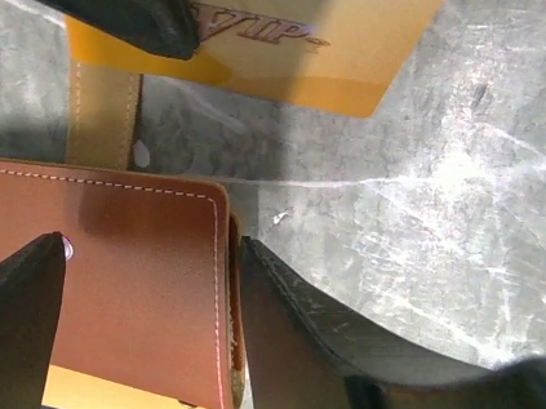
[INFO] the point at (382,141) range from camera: 16.2 centimetres
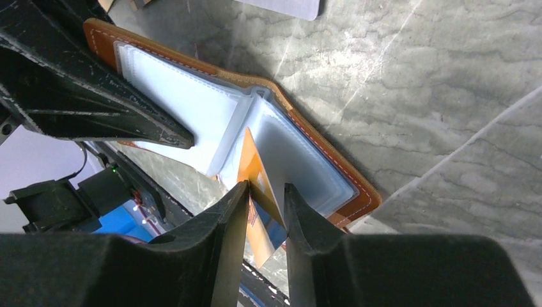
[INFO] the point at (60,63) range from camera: 11.6 centimetres
